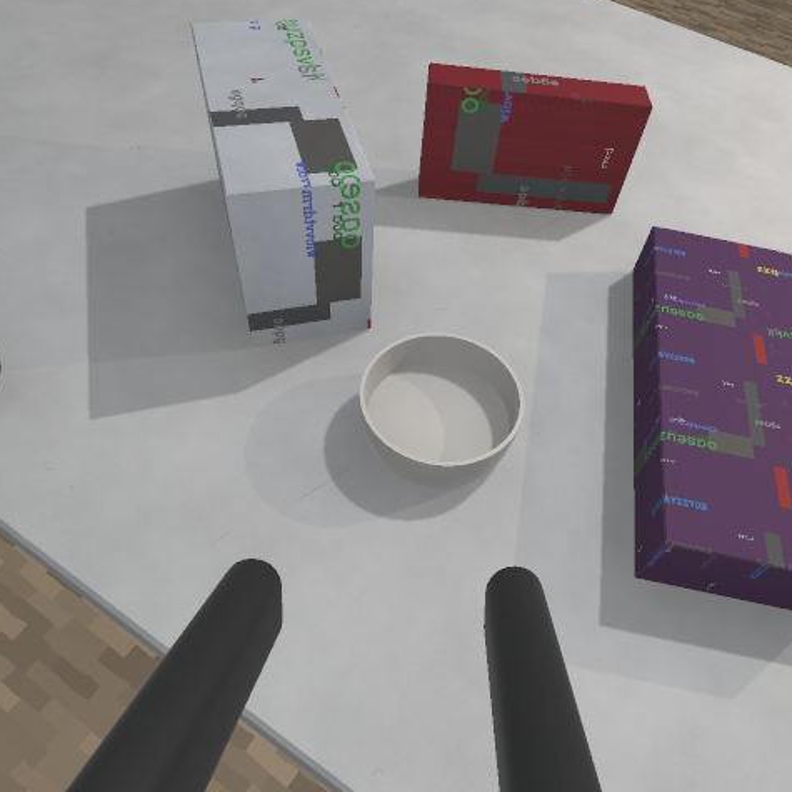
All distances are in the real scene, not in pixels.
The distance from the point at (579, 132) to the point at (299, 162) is 7.2 inches.
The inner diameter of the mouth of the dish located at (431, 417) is 2.8 inches.
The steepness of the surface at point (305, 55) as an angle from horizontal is 0 deg.
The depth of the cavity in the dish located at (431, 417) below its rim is 0.7 inches.
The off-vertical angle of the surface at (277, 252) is 0 deg.
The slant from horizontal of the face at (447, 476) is 84 deg.
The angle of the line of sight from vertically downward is 37 deg.
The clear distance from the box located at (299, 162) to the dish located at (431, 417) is 1.2 inches.
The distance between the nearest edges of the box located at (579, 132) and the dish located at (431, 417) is 5.3 inches.
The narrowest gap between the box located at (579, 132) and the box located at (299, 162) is 2.2 inches.
